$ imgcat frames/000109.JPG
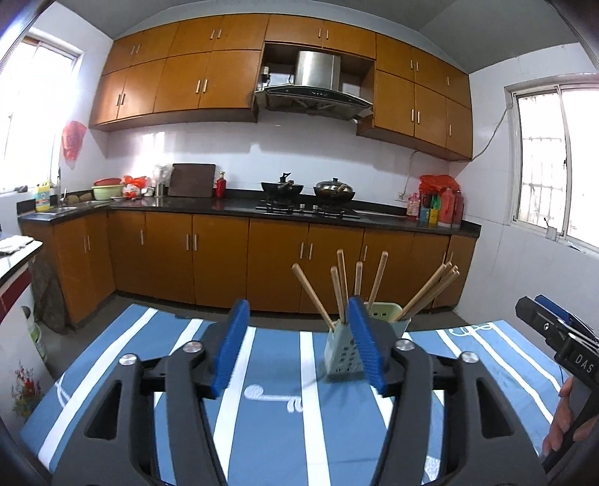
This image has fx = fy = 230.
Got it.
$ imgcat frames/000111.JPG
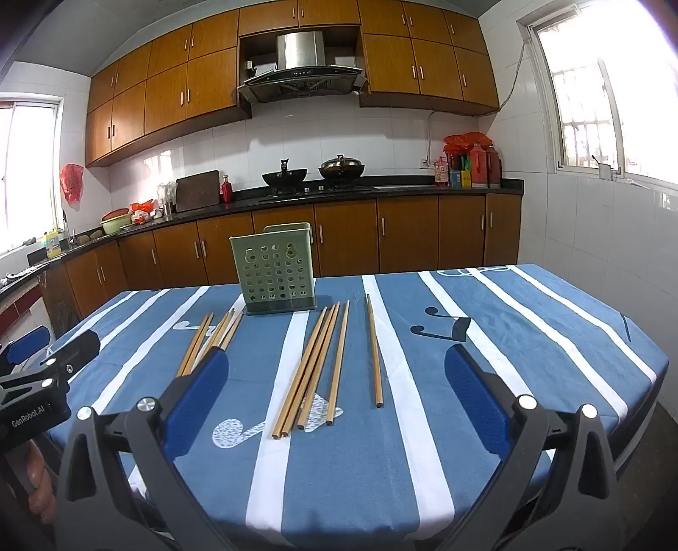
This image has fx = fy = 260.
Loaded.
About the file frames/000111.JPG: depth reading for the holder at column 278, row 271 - 0.43 m
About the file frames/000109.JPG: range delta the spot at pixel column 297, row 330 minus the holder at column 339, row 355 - 1.15 m
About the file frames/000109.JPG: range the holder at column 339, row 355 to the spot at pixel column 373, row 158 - 1.95 m
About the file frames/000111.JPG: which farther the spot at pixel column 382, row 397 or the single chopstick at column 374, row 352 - the single chopstick at column 374, row 352
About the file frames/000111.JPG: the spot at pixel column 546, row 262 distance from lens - 1.38 m
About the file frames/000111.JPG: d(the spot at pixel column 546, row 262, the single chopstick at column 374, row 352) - 1.77 m
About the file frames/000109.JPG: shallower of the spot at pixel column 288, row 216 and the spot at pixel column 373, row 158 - the spot at pixel column 288, row 216
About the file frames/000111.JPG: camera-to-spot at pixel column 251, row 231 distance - 1.51 m
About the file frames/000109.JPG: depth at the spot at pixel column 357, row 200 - 2.01 m
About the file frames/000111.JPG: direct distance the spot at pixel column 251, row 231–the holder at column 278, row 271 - 1.19 m
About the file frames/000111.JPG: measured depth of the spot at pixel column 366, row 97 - 1.56 m
